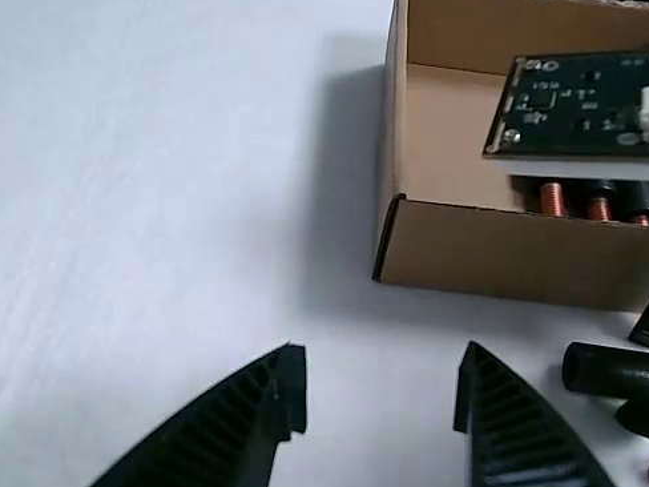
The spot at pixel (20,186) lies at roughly 11 in from the camera.
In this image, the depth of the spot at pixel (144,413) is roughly 8 in.
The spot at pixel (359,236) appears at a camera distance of 11 in.
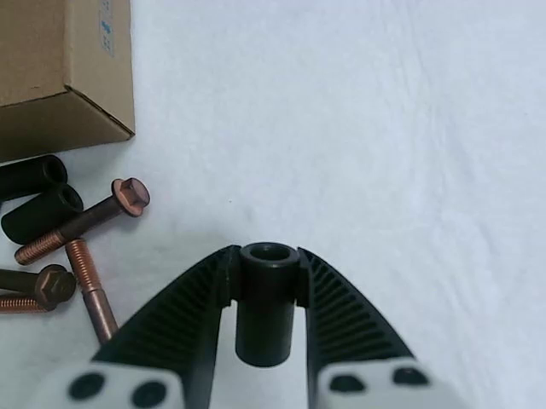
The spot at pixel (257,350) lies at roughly 5 in from the camera.
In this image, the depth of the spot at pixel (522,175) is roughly 7 in.
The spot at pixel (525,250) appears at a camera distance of 7 in.
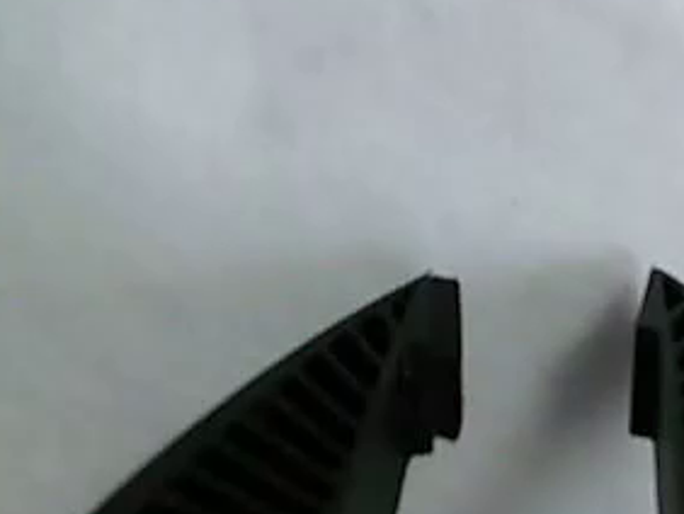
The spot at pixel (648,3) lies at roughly 5 in from the camera.
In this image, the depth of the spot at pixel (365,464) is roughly 4 in.
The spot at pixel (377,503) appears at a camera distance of 4 in.
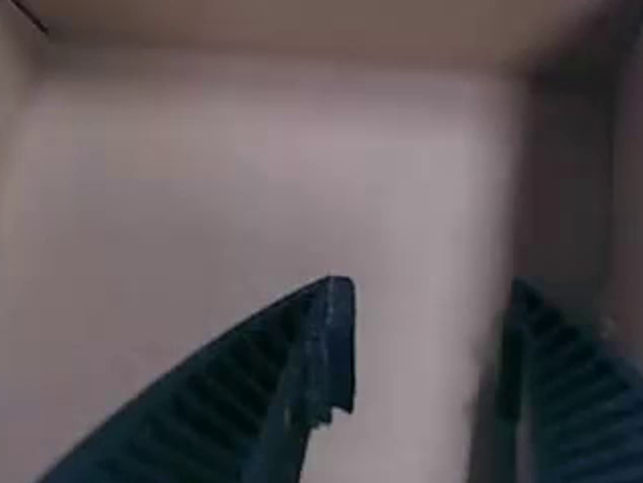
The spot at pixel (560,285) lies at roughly 7 in from the camera.
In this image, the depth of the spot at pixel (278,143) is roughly 8 in.
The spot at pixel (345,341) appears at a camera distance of 5 in.
